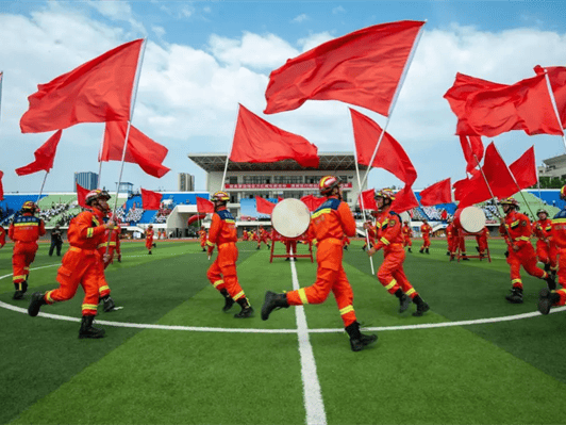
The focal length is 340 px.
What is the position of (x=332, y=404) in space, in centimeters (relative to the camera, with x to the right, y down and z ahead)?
(43, 166, 295)

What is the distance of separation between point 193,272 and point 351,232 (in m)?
9.54

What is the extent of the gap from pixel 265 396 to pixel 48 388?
6.98ft

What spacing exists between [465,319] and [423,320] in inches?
27.0

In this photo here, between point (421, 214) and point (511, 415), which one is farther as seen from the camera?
point (421, 214)

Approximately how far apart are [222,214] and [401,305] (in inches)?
146

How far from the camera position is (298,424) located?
2.65m

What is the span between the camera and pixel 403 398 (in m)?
3.03

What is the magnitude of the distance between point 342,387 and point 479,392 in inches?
49.6

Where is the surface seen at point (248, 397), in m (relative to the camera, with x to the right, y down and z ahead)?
(-0.31, 1.68, 3.10)

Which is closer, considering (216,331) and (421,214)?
(216,331)

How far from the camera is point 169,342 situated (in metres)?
4.71

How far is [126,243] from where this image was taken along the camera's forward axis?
39.2 meters

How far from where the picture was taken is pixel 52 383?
11.3ft

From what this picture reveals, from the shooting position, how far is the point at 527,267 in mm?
7452

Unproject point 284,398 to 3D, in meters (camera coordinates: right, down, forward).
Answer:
(0.01, 1.67, 3.06)

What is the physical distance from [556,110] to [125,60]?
29.7ft

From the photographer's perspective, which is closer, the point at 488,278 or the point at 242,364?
the point at 242,364

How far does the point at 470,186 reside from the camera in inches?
432

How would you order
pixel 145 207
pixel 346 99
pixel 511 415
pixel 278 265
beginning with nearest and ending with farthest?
pixel 511 415 < pixel 346 99 < pixel 278 265 < pixel 145 207

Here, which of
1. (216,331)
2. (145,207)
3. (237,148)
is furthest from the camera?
(145,207)

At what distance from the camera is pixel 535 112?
7.48m

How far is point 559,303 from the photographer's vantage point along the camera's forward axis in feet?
15.4
